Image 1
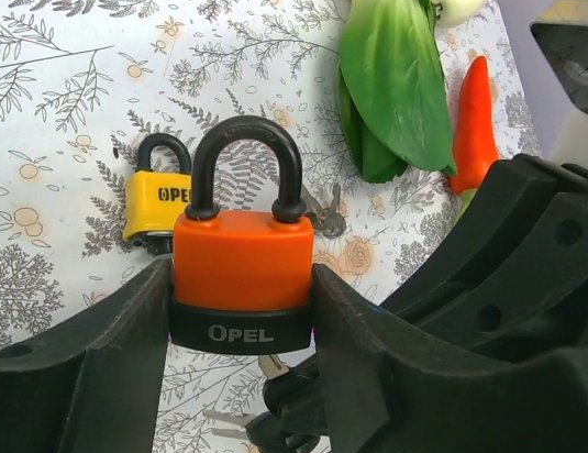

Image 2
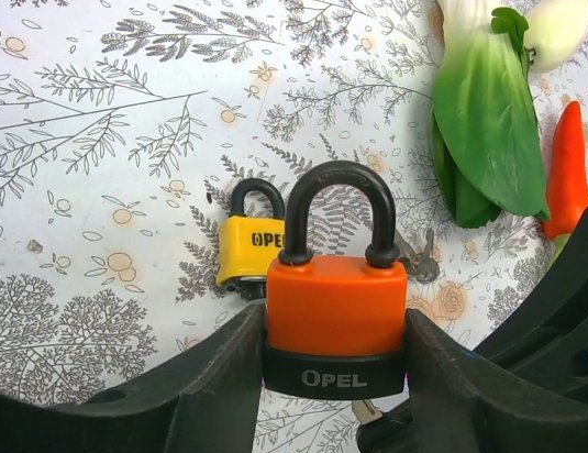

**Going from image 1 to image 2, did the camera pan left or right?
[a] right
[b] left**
b

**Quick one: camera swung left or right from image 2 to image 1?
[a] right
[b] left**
a

